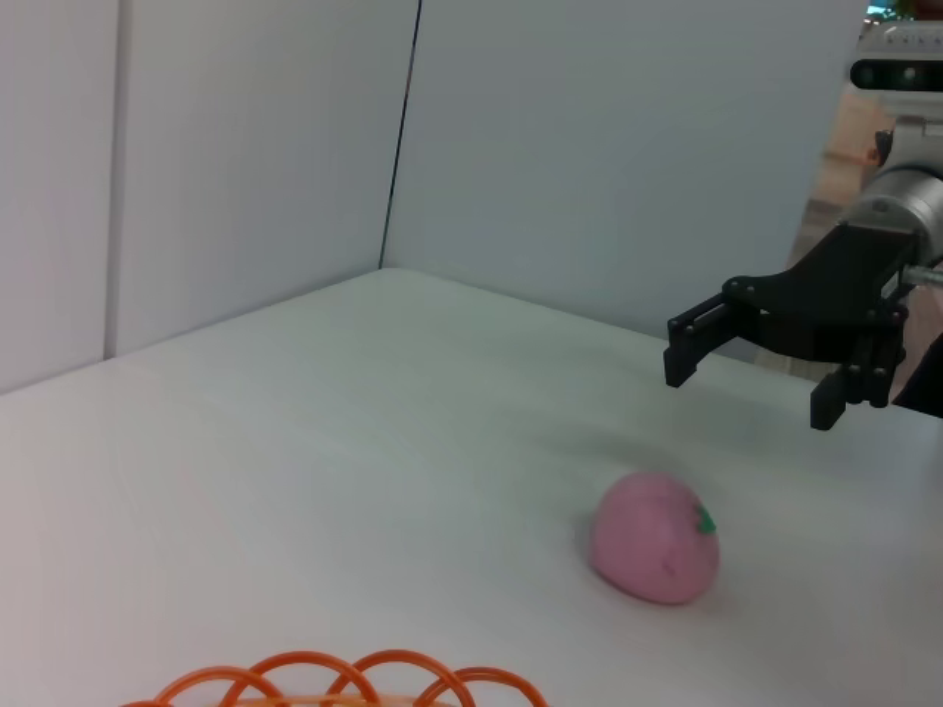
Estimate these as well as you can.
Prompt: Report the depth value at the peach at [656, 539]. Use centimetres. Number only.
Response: 39.6

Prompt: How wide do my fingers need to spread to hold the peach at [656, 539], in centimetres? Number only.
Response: 5.7

